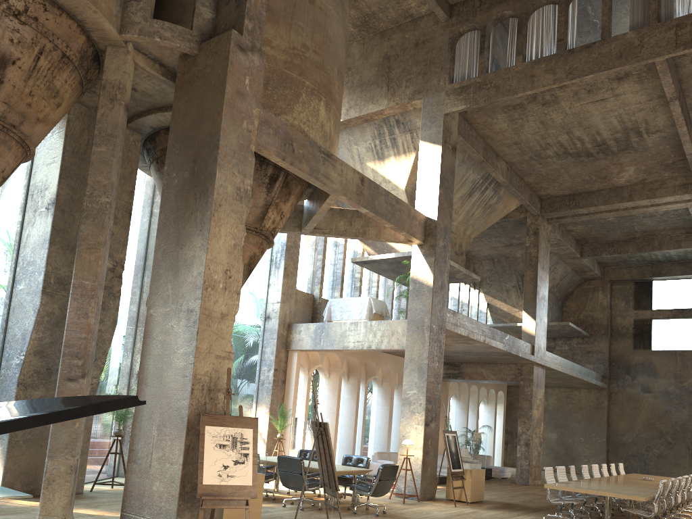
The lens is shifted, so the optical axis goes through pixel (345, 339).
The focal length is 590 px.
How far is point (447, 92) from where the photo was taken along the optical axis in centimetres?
1382

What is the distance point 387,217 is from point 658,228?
14055mm

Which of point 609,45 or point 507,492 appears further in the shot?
point 507,492

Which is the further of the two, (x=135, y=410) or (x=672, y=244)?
(x=672, y=244)

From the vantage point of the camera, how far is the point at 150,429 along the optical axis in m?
7.41

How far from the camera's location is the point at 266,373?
15850mm

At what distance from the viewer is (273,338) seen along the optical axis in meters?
15.9

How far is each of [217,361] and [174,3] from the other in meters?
6.67

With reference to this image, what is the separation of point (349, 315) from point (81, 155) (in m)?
7.90

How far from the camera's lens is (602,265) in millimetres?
26779

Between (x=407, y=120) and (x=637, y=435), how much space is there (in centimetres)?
1799

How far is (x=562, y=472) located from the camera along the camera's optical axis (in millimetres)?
11847

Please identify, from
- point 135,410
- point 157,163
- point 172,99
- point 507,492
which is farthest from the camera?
point 507,492

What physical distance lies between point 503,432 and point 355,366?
12.2 m

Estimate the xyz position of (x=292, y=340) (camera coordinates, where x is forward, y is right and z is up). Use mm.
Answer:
(15998, -1429, -30)

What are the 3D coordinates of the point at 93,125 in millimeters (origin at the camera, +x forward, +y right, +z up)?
(9886, -4202, 3570)

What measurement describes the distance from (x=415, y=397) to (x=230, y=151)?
285 inches

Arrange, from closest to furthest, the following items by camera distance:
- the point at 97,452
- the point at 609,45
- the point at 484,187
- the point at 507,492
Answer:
the point at 609,45 < the point at 507,492 < the point at 484,187 < the point at 97,452

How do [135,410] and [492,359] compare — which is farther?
[492,359]

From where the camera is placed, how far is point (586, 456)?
26.3 m

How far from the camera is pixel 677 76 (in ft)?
40.9

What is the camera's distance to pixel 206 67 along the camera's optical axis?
7895 mm

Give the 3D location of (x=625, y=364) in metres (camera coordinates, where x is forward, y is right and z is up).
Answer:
(26.24, 12.34, -1.09)
